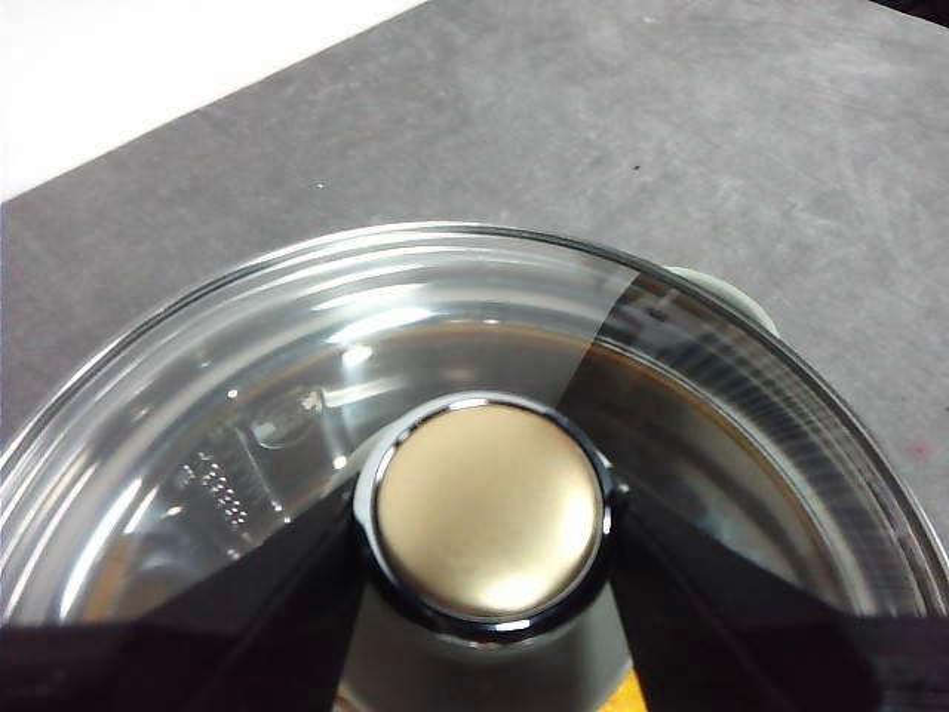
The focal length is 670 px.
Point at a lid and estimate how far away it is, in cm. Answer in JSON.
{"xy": [232, 411], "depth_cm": 18.8}
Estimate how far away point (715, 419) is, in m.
0.194
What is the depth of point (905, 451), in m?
0.361
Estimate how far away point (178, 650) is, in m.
0.063
